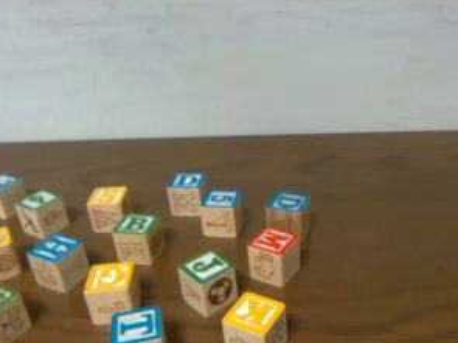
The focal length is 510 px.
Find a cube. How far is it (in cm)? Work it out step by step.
Position in the image: (256, 331)
Endpoints: (224, 319), (286, 341)
Apparent span = sqrt((286 - 224)**2 + (341 - 319)**2) = 66 px
True span ~ 4.1 cm
Depth = focal length * true span / apparent span = 510 * 4.1 / 66 = 31.7 cm
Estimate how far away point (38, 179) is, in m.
0.545
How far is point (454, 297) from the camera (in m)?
0.357
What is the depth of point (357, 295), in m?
0.363
